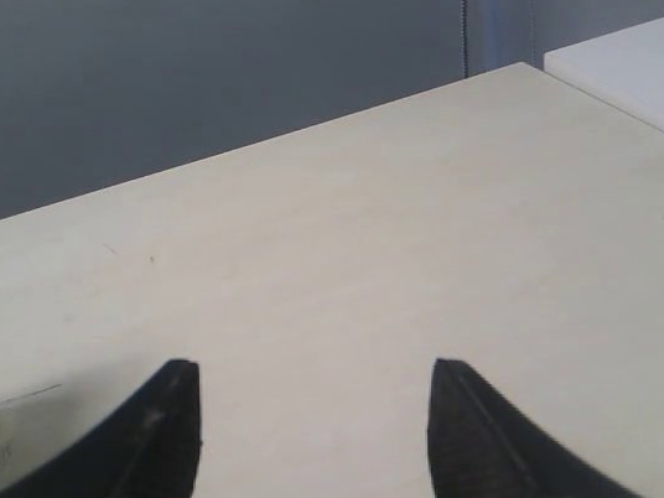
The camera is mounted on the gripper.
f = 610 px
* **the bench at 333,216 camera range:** 51.5 cm
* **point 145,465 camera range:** 8.5 cm
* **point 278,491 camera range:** 31.7 cm
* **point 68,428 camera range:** 38.3 cm
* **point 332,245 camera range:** 48.2 cm
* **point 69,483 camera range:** 7.3 cm
